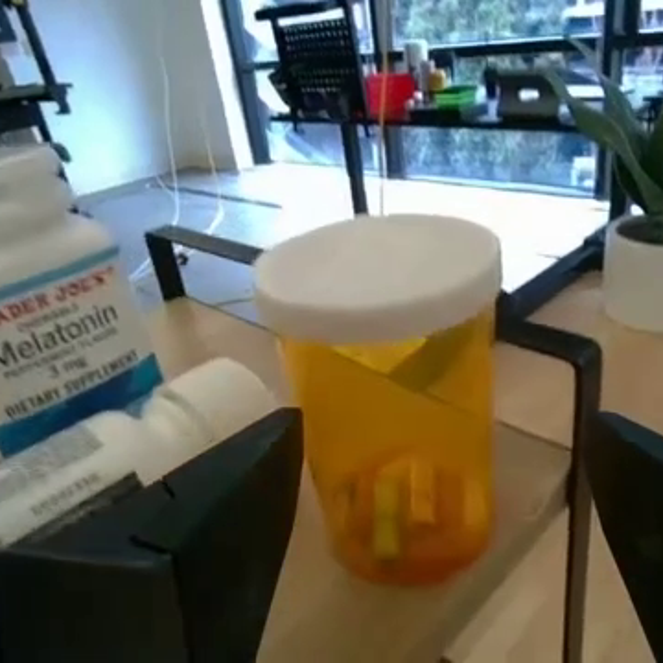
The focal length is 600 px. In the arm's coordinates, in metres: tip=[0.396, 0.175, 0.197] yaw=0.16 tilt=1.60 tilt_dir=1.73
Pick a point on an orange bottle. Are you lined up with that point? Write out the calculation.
Orange bottle: pixel (389, 398)
Where the gripper would land, going straight down: (448, 439)
Gap right in the picture ≈ -0.011 m
Gap up in the picture ≈ 0.003 m
Picture right, in the arm's axes = (cos(yaw), sin(yaw)) = (cos(0.16), sin(0.16)) = (0.987, 0.159)
Picture up, in the arm's axes = (-sin(yaw), cos(yaw)) = (-0.159, 0.987)
Move = gap right × picture right + gap up × picture up = -0.011 × (0.987, 0.159) + 0.003 × (-0.159, 0.987) = (-0.011, 0.001) m
New position = tip + move = (0.396, 0.175) + (-0.011, 0.001) = (0.385, 0.176) m
Distance to move = √((-0.011)² + 0.001²) = 0.011 m
Lined up (within 0.02 m)? 0.011 < 0.02, so yes
